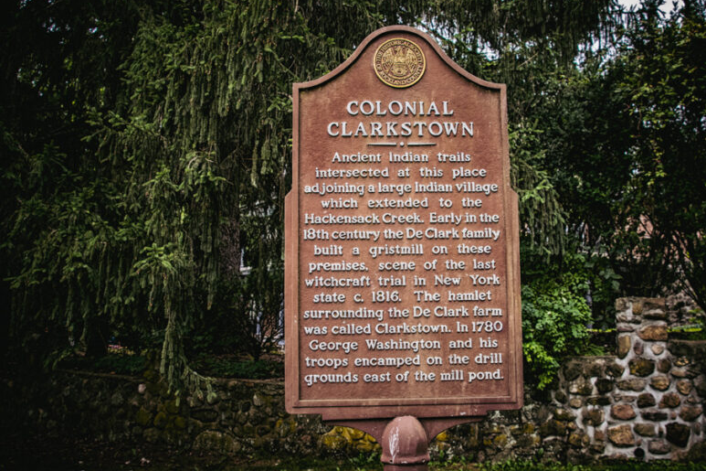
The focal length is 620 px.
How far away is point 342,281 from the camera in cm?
344

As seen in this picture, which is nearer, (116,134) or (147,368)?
(116,134)

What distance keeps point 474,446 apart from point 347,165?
481 cm

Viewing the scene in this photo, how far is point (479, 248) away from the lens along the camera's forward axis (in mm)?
3441

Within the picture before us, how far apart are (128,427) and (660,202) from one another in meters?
7.82

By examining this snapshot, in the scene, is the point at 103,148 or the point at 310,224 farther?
the point at 103,148

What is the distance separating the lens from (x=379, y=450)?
7407 millimetres

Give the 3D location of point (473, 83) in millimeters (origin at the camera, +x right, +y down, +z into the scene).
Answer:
(712, -893, 3595)

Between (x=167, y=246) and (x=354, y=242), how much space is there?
3054mm

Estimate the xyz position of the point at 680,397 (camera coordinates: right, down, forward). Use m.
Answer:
(3.61, 1.78, 6.63)

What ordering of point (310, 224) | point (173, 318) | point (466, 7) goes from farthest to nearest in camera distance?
1. point (466, 7)
2. point (173, 318)
3. point (310, 224)

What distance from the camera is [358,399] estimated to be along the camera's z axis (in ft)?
11.0

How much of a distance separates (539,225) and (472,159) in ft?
13.3

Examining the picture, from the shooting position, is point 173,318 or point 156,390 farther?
point 156,390

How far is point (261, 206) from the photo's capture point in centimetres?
796

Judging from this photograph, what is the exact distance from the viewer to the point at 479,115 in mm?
3574

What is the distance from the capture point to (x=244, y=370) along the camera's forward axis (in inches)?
330

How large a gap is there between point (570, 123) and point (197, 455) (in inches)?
258

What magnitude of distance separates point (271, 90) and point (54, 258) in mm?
2805

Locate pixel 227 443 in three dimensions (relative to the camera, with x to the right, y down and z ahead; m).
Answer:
(-1.57, 2.62, 7.95)

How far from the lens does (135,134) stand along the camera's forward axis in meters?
6.41

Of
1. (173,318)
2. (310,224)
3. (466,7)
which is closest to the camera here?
(310,224)

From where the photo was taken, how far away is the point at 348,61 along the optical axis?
142 inches
